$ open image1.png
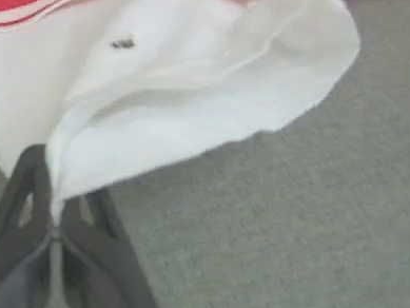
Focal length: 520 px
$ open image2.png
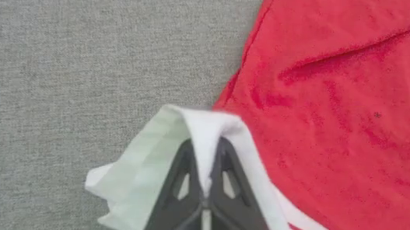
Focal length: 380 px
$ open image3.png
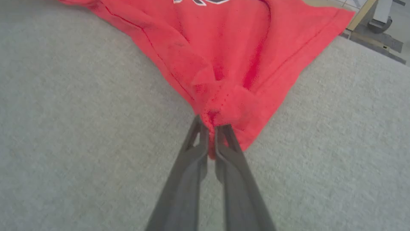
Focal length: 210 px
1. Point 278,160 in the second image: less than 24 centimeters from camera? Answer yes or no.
Yes.
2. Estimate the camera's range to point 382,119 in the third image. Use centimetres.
It's roughly 17.7 centimeters from the lens.
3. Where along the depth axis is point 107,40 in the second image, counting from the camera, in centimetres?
Point 107,40 in the second image sits about 20.3 centimeters away.
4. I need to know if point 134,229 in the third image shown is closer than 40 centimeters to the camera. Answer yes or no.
Yes.
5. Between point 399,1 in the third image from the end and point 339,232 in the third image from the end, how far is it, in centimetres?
~12.6 centimeters
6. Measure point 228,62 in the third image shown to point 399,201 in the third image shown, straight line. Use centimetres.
I'd say 16.1 centimeters.
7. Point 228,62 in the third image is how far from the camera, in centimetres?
Maybe 17.4 centimeters.
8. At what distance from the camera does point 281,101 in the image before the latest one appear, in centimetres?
The depth is 19.3 centimeters.
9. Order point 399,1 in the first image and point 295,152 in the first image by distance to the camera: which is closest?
Point 295,152 in the first image is nearer the lens.
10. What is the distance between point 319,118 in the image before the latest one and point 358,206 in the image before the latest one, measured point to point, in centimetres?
approx 4.6 centimeters
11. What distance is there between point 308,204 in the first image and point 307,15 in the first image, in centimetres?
That's roughly 7.6 centimeters.
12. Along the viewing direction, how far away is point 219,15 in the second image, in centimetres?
Roughly 21.4 centimeters.
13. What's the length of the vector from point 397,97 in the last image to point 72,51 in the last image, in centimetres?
Just about 31.1 centimeters.
